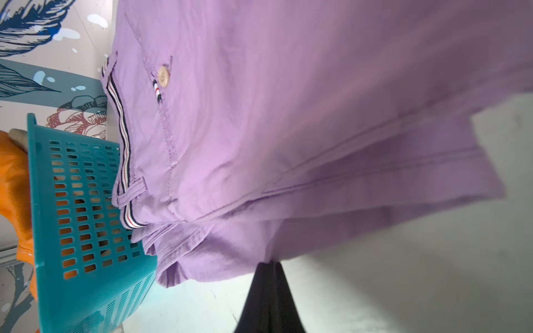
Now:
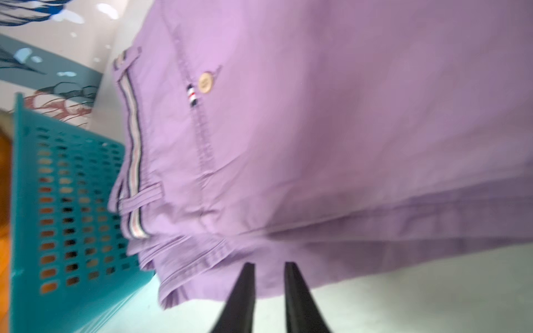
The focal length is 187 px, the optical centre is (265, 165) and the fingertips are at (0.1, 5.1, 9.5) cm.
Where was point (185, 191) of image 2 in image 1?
[160, 183]
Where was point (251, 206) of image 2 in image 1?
[199, 192]
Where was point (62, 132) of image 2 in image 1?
[71, 142]
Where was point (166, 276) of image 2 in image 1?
[159, 259]
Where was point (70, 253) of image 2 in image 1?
[86, 245]
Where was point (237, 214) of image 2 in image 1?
[190, 201]
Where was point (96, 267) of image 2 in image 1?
[110, 255]
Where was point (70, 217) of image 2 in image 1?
[84, 216]
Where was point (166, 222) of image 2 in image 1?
[149, 213]
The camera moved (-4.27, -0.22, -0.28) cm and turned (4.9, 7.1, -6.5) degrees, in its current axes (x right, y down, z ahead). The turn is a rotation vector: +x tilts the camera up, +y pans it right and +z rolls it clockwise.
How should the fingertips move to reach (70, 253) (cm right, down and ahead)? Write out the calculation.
Same point in image 1: (86, 245)
Lens distortion: small
With the camera's turn undone = (86, 245) rotated by (-4.9, -7.1, 6.5) degrees = (15, 252)
Shift in x = 15 - 70 = -55 px
Pixels from centre = 15 - 265 = -250 px
Depth = (focal length * move right - pixels from centre * move ahead) / shift = (187 * (-4.27) - (-250) * (-0.28)) / (-55) = (-798.49 - 70) / (-55) = -868.49 / (-55) = 15.8 cm
Right of the camera: about -16.6 cm
Down from the camera: about 7.0 cm
Offset = (right, down, depth) - fingertips = (-16.6, 7.0, 15.8) - (0.1, 5.1, 9.5) = (-16.7, 1.9, 6.3) cm
Between the fingers? no
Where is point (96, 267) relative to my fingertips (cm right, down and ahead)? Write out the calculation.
Same point in image 1: (110, 255)
Lens distortion: small
With the camera's turn undone = (110, 255) rotated by (-4.9, -7.1, 6.5) degrees = (45, 266)
Shift in x = 45 - 96 = -51 px
Pixels from centre = 45 - 265 = -220 px
Depth = (focal length * move right - pixels from centre * move ahead) / shift = (187 * (-4.27) - (-220) * (-0.28)) / (-51) = (-798.49 - 61.6) / (-51) = -860.09 / (-51) = 16.9 cm
Right of the camera: about -15.3 cm
Down from the camera: about 8.6 cm
Offset = (right, down, depth) - fingertips = (-15.3, 8.6, 16.9) - (0.1, 5.1, 9.5) = (-15.4, 3.5, 7.4) cm
Between the fingers? no
